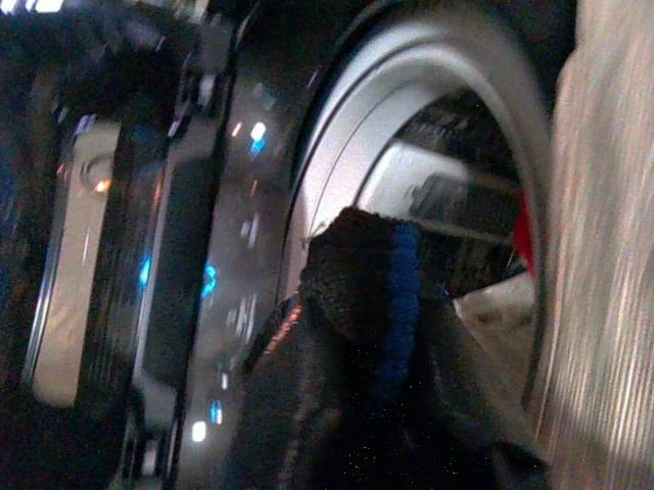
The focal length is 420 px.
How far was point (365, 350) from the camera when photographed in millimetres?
63

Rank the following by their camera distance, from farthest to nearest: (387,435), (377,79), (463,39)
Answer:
(377,79) → (463,39) → (387,435)

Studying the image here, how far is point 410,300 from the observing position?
0.066 m

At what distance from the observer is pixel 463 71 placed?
0.292m

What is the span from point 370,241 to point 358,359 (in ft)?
0.066

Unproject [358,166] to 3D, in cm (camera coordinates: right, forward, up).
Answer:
(3.4, 51.5, 9.5)

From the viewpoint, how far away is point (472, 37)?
266mm

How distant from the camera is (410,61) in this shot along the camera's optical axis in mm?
371

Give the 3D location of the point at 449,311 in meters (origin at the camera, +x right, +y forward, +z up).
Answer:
(0.020, 0.071, -0.012)

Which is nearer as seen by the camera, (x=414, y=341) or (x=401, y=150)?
(x=414, y=341)

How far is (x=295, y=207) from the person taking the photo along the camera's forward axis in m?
0.505

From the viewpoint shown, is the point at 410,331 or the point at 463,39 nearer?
the point at 410,331

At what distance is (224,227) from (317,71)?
19.6 cm

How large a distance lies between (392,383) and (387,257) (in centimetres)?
2.0

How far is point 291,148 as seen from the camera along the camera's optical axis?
1.628 ft

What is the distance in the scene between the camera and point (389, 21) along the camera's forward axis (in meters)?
0.359

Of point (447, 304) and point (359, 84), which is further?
point (359, 84)

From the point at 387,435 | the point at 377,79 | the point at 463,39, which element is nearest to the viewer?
the point at 387,435

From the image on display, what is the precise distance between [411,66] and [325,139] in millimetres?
144

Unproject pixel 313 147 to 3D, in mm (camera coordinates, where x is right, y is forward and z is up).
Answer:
(-21, 494, 114)

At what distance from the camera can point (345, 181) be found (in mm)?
518

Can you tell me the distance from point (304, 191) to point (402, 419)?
1.479ft
